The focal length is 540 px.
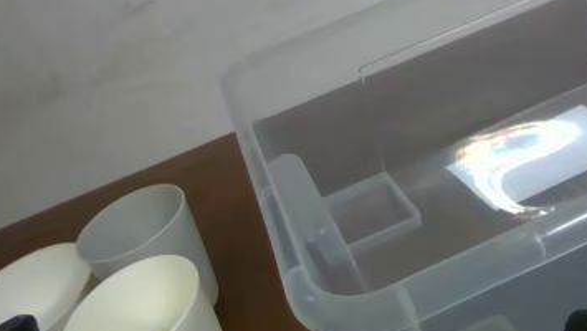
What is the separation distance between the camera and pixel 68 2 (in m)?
0.55

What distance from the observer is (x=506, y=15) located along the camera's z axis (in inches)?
15.72

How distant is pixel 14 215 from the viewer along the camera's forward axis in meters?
0.64

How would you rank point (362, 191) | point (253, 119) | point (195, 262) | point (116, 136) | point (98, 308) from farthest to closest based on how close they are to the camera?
1. point (116, 136)
2. point (362, 191)
3. point (253, 119)
4. point (195, 262)
5. point (98, 308)

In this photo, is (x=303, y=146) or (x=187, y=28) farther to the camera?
(x=187, y=28)

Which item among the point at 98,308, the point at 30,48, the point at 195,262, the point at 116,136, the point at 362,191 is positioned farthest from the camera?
the point at 116,136

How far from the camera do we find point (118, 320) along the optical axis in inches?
11.79

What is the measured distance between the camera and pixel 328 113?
40.6 cm

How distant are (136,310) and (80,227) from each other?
300 millimetres

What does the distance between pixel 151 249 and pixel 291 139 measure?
0.447ft

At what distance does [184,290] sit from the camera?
0.968 feet

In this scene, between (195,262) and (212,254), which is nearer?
(195,262)

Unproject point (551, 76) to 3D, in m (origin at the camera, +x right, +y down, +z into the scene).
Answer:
(0.211, -0.072, 0.429)

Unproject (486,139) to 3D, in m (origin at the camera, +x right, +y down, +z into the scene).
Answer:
(0.158, -0.021, 0.431)

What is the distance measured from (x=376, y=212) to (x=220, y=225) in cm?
14.6

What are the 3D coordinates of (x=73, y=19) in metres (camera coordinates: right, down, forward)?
(-0.228, -0.152, 0.558)

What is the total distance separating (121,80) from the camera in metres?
0.59

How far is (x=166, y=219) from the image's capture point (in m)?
0.38

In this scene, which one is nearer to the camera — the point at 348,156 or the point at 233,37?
the point at 348,156

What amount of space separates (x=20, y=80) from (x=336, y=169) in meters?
0.37

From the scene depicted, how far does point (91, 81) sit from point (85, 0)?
86mm

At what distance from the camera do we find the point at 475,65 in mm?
412

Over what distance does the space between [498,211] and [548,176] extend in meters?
0.05
